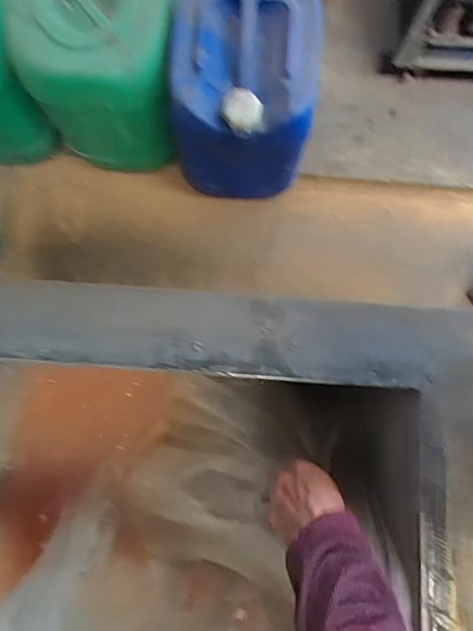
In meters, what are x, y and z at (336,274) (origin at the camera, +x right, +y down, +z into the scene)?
(0.272, -0.112, 1.248)

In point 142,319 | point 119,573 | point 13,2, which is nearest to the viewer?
point 142,319

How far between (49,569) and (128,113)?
2.502 ft

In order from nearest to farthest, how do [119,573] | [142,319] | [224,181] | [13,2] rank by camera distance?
1. [142,319]
2. [119,573]
3. [13,2]
4. [224,181]

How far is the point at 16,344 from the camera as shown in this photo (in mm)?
406

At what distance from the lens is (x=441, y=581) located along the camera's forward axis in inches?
15.51

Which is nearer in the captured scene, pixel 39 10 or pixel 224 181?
pixel 39 10

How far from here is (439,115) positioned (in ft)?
4.007

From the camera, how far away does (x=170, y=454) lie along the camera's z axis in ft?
2.063

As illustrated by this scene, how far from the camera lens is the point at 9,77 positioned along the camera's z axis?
0.839 meters

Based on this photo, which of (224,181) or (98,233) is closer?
(224,181)

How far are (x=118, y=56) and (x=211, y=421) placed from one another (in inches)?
24.51

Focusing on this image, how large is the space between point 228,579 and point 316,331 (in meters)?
0.343

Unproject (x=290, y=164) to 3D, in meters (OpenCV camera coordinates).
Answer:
(0.111, -0.311, 0.934)

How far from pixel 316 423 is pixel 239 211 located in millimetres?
746

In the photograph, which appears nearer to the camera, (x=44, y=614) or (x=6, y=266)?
(x=44, y=614)

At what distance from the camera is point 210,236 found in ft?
3.962

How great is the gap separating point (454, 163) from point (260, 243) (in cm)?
55.6

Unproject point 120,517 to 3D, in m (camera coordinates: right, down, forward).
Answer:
(-0.169, 0.293, 0.685)

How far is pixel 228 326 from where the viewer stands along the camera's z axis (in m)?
0.416

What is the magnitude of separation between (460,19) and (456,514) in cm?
123.2

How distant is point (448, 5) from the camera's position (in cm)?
110.9

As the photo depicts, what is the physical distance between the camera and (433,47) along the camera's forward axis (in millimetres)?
1221
